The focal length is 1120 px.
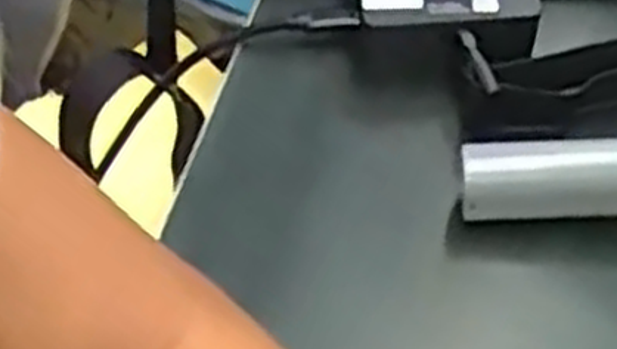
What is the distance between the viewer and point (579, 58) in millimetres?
465

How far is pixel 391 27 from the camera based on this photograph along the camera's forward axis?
47.9cm

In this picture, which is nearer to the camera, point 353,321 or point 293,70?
point 353,321

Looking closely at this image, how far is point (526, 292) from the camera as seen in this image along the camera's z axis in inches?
16.39

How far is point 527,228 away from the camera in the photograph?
1.417 feet

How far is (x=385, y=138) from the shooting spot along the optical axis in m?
0.475

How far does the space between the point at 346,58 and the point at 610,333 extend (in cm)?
17.0

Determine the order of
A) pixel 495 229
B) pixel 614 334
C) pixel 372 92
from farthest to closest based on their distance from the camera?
pixel 372 92 → pixel 495 229 → pixel 614 334

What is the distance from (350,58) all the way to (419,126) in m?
0.045

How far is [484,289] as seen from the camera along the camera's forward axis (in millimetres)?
422

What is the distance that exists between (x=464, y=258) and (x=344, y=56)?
0.365 feet

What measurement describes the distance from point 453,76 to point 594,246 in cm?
9.7

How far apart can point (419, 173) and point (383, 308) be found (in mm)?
66

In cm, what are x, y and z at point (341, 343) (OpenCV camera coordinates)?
(1.2, 6.3, 41.8)

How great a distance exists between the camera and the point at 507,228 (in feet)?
1.428

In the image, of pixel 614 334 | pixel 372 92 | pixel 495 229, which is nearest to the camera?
pixel 614 334

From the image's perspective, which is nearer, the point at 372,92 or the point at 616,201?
the point at 616,201

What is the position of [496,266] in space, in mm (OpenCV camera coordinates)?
(73, 36, 428)

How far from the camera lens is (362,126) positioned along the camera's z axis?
1.577 feet

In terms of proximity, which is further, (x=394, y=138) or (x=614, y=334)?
(x=394, y=138)

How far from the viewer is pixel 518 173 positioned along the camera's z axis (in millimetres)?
418

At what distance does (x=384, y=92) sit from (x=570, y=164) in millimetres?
98

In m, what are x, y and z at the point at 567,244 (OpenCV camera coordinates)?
(0.100, 0.027, 0.427)
